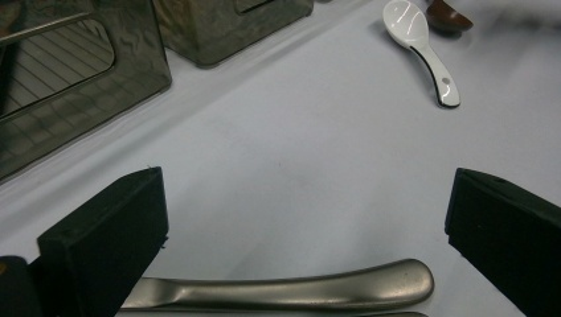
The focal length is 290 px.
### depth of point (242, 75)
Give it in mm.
I'd say 219 millimetres.

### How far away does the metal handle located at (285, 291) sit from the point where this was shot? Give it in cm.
The camera is 11.9 centimetres from the metal handle located at (285, 291).

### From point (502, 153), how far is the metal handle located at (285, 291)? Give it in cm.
Approximately 16.7 centimetres.

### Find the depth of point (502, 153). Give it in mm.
Depth: 184 millimetres.

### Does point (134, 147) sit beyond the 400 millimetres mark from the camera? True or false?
False.

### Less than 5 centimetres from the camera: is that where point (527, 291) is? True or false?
False.

